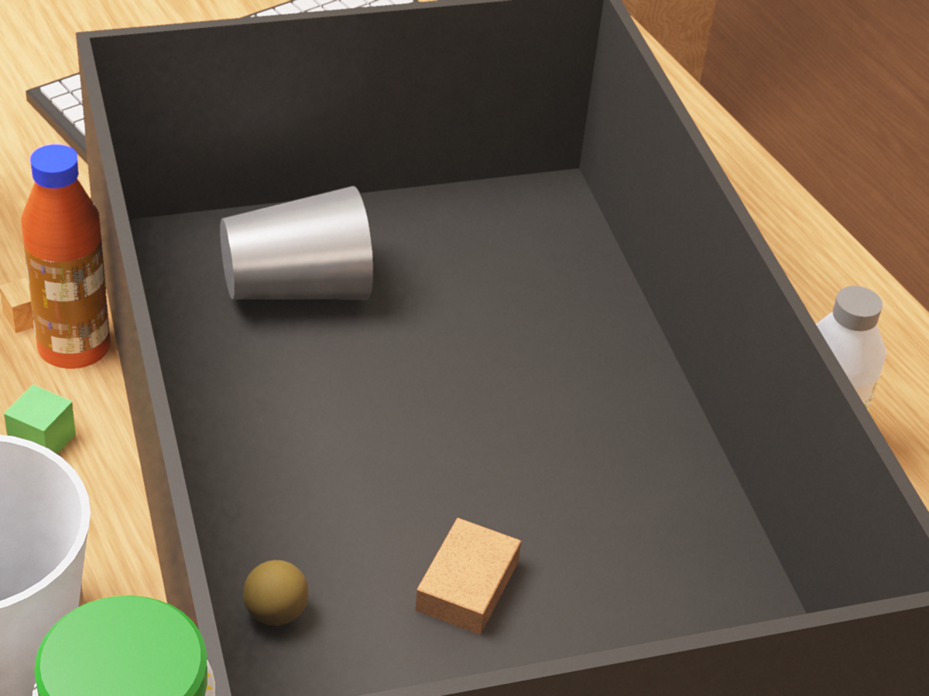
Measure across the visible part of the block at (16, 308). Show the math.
Actual size ≈ 3.5 cm
Opposite edges: (13, 282), (19, 331)
Apparent size = √((19 - 13)² + (331 - 282)²) = 49 px
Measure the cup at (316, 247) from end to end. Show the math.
Actual size ≈ 10.7 cm
Opposite edges: (222, 258), (370, 241)
Apparent size = √((370 - 222)² + (258 - 241)²) = 149 px
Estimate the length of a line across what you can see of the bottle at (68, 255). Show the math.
Actual size ≈ 5.1 cm
Opposite edges: (25, 261), (102, 251)
Apparent size = √((102 - 25)² + (261 - 251)²) = 78 px
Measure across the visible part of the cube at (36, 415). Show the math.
Actual size ≈ 4.6 cm
Opposite edges: (10, 406), (75, 430)
Apparent size = √((75 - 10)² + (430 - 406)²) = 69 px
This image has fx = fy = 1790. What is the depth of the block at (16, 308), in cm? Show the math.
Depth = focal length × actual size / apparent size = 1790 × 3.5 / 49 = 127.9 cm
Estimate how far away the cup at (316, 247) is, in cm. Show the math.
Depth = focal length × actual size / apparent size = 1790 × 10.7 / 149 = 128.5 cm
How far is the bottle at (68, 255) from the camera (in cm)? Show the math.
Depth = focal length × actual size / apparent size = 1790 × 5.1 / 78 = 117.0 cm
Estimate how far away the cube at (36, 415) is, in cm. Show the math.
Depth = focal length × actual size / apparent size = 1790 × 4.6 / 69 = 119.3 cm
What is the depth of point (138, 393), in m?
1.100
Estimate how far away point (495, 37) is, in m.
1.344
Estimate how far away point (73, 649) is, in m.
0.598
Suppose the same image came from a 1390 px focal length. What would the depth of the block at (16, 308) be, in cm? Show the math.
Depth = focal length × actual size / apparent size = 1390 × 3.5 / 49 = 99.3 cm
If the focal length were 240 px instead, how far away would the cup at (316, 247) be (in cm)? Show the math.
Depth = focal length × actual size / apparent size = 240 × 10.7 / 149 = 17.2 cm
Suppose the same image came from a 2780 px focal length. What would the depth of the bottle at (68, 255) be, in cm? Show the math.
Depth = focal length × actual size / apparent size = 2780 × 5.1 / 78 = 181.8 cm
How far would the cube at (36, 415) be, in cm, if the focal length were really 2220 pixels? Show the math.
Depth = focal length × actual size / apparent size = 2220 × 4.6 / 69 = 148.0 cm
